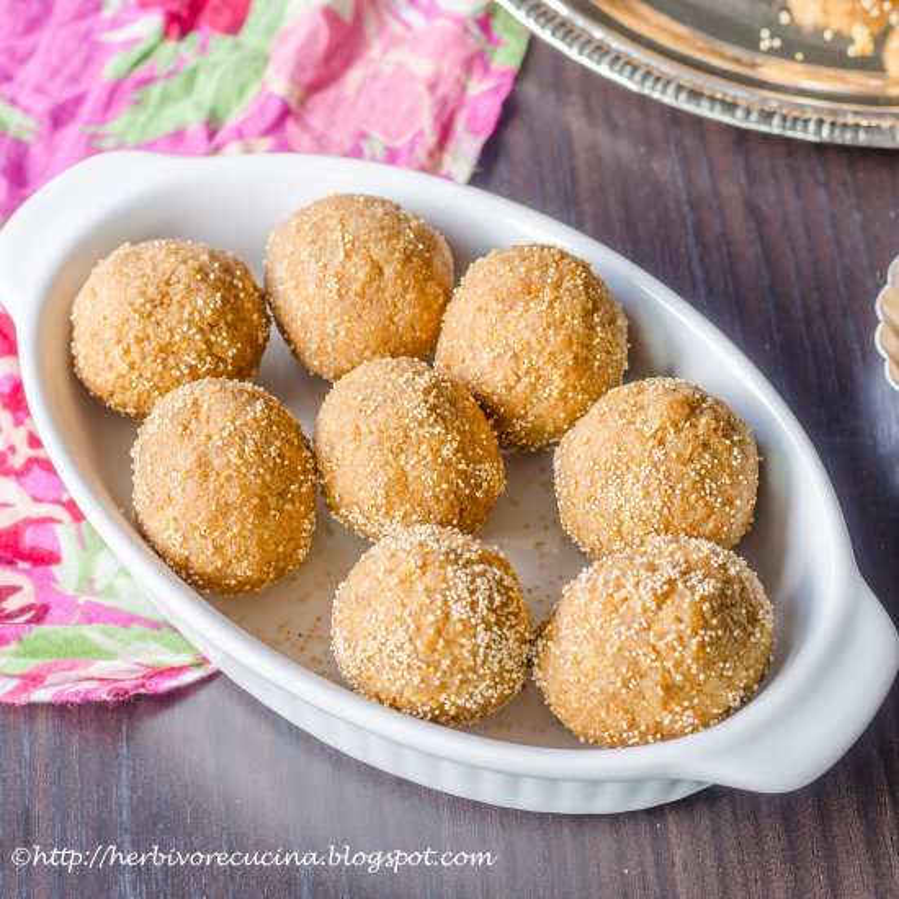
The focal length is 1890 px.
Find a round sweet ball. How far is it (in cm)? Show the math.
Position in the image: (656, 643)
Opposite edges: (545, 697), (764, 590)
Apparent size = √((764 - 545)² + (697 - 590)²) = 244 px
Physical size ≈ 4.7 cm
Depth = focal length × physical size / apparent size = 1890 × 4.7 / 244 = 36.4 cm
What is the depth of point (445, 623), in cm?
36.4
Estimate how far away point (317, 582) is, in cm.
41.6
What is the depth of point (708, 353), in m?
0.42
